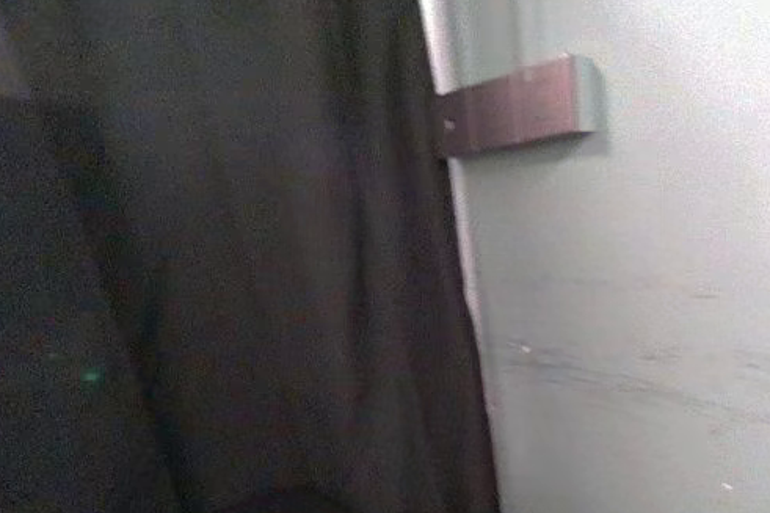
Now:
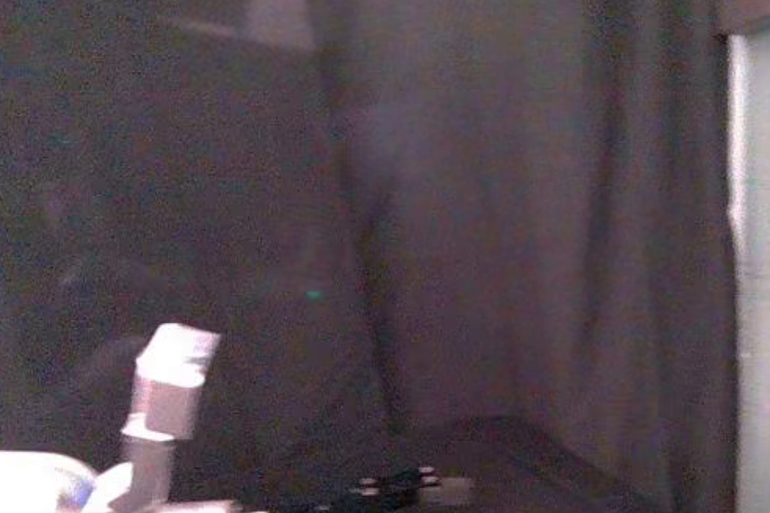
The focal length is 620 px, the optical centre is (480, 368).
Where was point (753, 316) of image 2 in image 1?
[495, 376]
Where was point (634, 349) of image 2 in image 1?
[402, 411]
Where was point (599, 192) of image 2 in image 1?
[358, 284]
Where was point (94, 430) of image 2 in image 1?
out of view
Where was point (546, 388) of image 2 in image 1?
[330, 453]
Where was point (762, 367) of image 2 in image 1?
[506, 417]
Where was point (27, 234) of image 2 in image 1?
out of view
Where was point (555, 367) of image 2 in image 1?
[336, 435]
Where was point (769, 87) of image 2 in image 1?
[483, 199]
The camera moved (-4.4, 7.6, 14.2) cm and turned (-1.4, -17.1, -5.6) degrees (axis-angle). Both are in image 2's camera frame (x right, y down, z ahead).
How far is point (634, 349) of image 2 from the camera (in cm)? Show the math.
In image 1: (402, 411)
Lens distortion: small
With the camera's turn undone = (402, 411) rotated by (1.4, 17.1, 5.6) degrees = (585, 397)
Shift in x = 585 - 634 = -49 px
Pixels from centre = 585 - 480 = 105 px
Depth = (focal length · move right - pixels from centre · move ahead) / shift = (620 · (-4.4) - 105 · 14.2) / (-49) = (-2728 - 1491) / (-49) = -4219 / (-49) = 86.1 cm
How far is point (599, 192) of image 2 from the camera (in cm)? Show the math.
In image 1: (358, 284)
Lens distortion: small
With the camera's turn undone = (358, 284) rotated by (1.4, 17.1, 5.6) degrees = (554, 267)
Shift in y = 267 - 192 = 75 px
Pixels from centre = 267 - 368 = -101 px
Depth = (focal length · move down - pixels from centre · move ahead) / shift = (620 · 7.6 - (-101) · 14.2) / 75 = (4712 - (-1434.2)) / 75 = 6146.2 / 75 = 81.9 cm
